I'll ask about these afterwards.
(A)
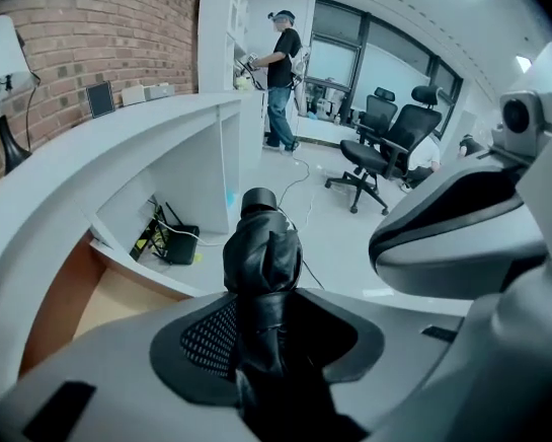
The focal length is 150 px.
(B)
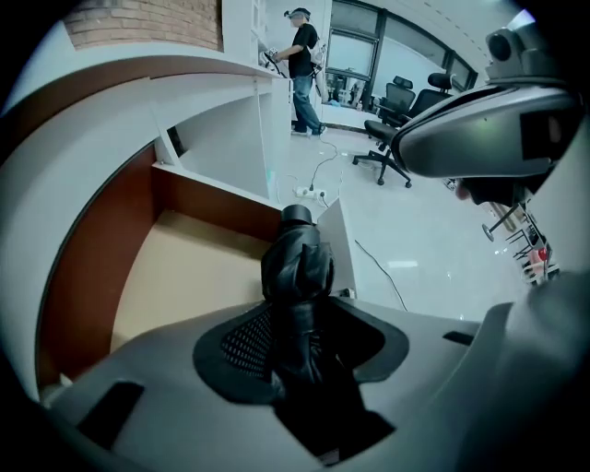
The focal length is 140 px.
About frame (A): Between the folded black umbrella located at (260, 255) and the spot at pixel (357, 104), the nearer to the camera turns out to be the folded black umbrella located at (260, 255).
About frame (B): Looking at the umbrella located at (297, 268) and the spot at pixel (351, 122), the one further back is the spot at pixel (351, 122).
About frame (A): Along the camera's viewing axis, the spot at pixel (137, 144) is seven inches out.
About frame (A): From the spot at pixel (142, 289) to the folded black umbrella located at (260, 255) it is eleven inches.
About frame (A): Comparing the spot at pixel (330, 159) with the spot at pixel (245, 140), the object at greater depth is the spot at pixel (330, 159).
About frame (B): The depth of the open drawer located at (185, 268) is seven inches.
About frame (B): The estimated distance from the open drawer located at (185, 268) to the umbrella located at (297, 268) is eight inches.
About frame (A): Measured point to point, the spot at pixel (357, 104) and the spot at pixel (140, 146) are one hundred thirty-one inches apart.
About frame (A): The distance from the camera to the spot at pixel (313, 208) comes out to forty-nine inches.
